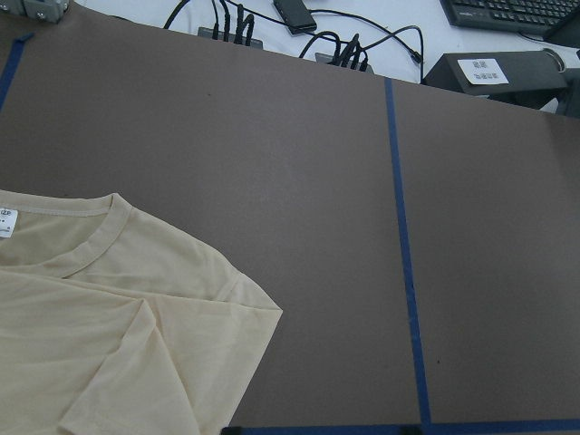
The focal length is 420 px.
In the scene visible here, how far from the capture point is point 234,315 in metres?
0.358

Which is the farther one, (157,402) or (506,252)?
(506,252)

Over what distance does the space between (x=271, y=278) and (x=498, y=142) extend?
0.359m

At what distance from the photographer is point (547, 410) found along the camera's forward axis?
0.404 metres

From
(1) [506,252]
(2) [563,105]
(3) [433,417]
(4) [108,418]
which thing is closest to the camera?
(4) [108,418]

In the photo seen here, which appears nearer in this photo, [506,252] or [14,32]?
[14,32]

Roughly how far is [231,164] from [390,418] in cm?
27.3

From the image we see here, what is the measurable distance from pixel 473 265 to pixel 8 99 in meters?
0.483

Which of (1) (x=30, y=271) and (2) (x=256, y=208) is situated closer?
(1) (x=30, y=271)

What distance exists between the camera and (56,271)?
335 mm

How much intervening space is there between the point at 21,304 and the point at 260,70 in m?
0.331

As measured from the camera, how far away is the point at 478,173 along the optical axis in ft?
1.662

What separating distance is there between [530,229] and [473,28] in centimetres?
49.8

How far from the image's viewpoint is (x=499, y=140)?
542mm

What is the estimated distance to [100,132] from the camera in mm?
393

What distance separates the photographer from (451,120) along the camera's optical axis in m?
0.532

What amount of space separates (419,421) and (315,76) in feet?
1.240

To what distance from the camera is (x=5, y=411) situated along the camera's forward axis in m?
0.288

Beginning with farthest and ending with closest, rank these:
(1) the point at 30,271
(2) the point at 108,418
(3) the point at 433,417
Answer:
(3) the point at 433,417, (1) the point at 30,271, (2) the point at 108,418

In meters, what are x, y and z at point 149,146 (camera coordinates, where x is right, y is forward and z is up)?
(-0.134, 0.402, 0.070)

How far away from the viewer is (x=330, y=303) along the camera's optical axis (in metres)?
0.387

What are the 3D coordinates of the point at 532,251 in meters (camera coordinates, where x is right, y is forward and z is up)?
(0.276, 0.480, -0.036)

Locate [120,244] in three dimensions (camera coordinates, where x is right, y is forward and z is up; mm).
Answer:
(-144, 357, -21)
